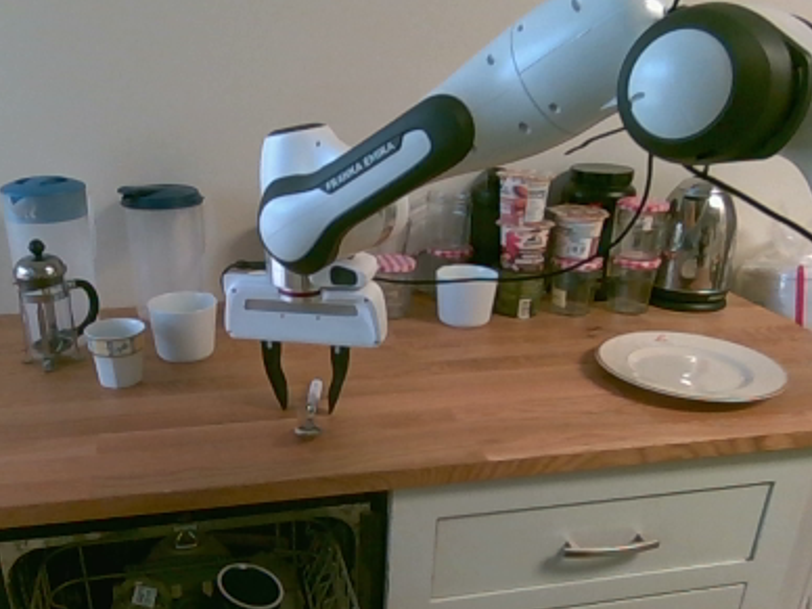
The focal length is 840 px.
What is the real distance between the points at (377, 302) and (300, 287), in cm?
9.2
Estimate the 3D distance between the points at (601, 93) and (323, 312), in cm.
42.4
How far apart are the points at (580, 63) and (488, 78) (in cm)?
7.9
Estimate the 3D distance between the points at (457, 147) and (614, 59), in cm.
13.7
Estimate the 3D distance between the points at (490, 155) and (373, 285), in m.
0.287
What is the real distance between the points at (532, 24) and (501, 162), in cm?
11.5
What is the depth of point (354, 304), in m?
0.987
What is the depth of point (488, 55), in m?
0.706
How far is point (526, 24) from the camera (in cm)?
68.2
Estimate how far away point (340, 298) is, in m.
0.980
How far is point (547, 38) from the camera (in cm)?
66.1
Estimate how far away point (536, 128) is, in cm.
70.4
